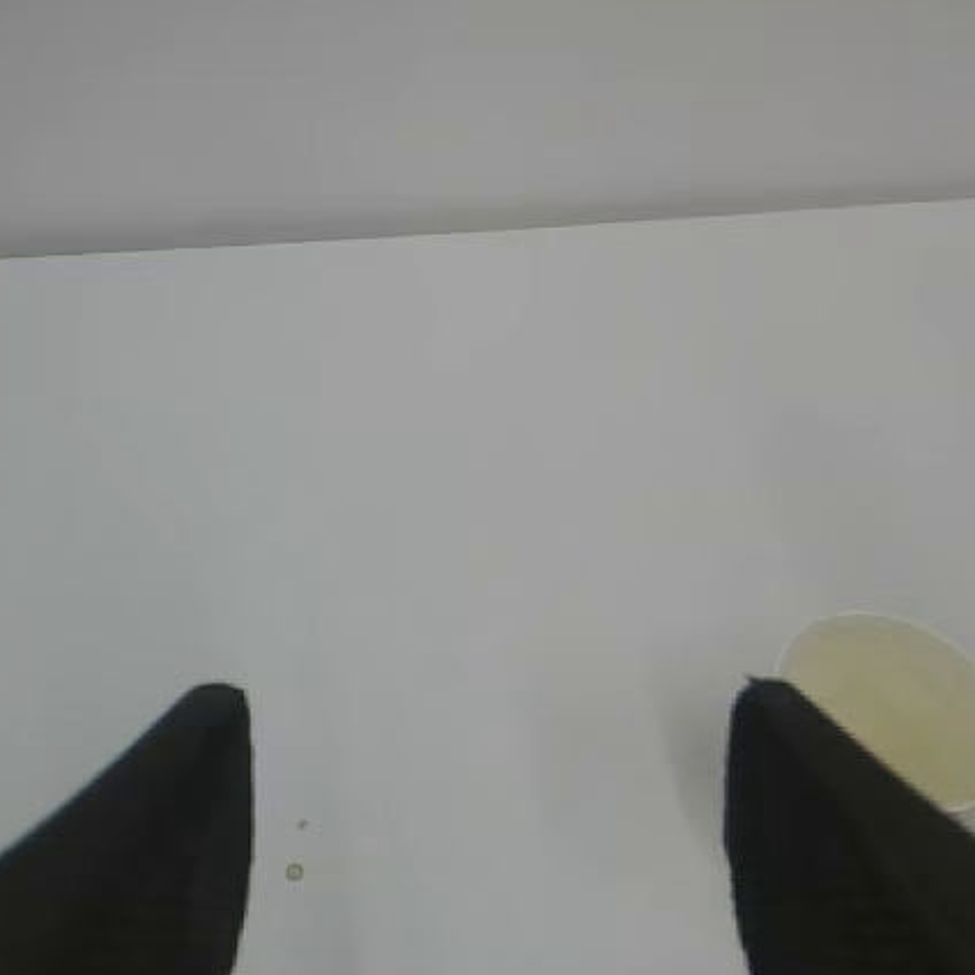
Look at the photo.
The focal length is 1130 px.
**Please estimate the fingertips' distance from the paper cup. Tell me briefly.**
My estimate: 304 mm.

